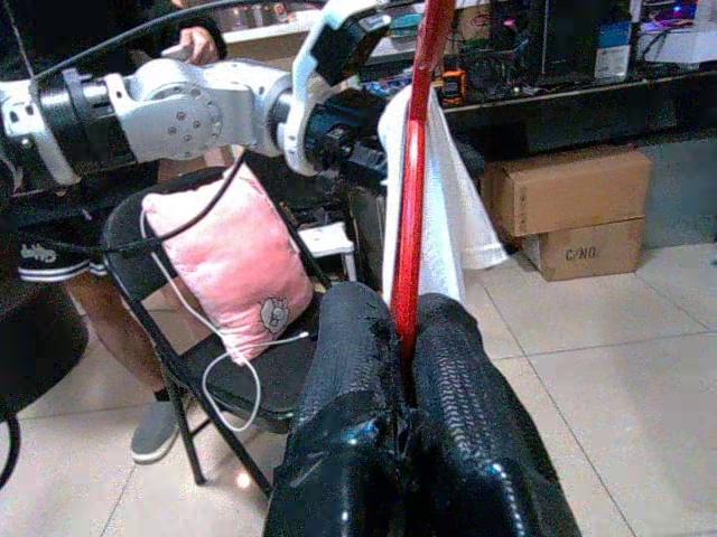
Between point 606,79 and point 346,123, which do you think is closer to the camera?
point 346,123

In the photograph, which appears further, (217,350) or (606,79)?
(606,79)

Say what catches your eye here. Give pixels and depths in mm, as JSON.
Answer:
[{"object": "pink cushion", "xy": [236, 274], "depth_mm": 878}]

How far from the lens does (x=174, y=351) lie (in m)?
0.857

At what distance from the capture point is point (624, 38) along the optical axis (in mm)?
1381

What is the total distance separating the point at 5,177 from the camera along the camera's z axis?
28.6 cm

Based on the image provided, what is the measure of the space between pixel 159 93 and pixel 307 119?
97 mm

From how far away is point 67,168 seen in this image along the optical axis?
0.298 meters

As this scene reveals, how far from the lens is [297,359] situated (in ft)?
2.886

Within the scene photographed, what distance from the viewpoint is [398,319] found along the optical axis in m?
0.087

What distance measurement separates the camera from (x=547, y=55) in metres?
1.314

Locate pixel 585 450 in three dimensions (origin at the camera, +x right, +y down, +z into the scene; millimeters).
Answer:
(492, 405, 984)

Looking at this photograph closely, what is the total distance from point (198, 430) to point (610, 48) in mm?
1584

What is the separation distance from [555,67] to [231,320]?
1166 mm

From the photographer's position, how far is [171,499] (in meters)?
1.033

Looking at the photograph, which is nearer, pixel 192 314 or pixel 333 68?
pixel 333 68

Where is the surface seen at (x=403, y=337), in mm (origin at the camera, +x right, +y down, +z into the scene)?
(8, 14, 85)

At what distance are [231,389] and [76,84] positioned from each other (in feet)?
2.153
